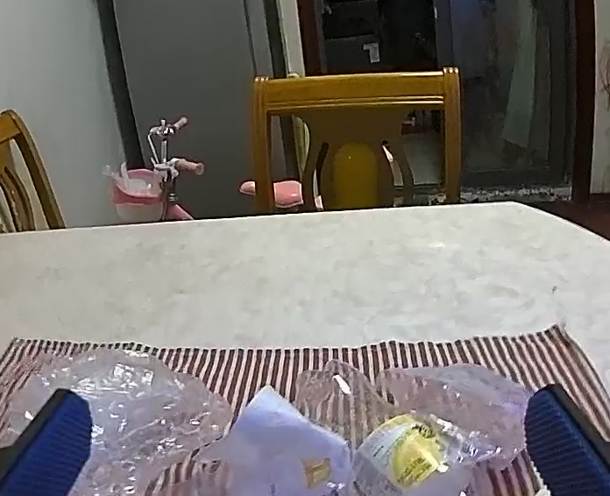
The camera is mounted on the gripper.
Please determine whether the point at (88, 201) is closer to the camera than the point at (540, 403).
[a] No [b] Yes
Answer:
a
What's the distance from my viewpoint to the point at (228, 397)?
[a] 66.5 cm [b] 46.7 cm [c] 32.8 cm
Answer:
b
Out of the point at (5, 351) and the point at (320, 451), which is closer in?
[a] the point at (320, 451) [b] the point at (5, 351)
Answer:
a
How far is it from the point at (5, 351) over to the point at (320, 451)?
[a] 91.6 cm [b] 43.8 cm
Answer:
b
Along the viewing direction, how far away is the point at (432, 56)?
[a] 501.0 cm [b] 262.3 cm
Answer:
b
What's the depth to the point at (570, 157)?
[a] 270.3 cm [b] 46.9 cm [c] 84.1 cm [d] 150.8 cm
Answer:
a
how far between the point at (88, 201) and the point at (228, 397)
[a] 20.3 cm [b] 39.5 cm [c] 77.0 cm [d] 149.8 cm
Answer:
d
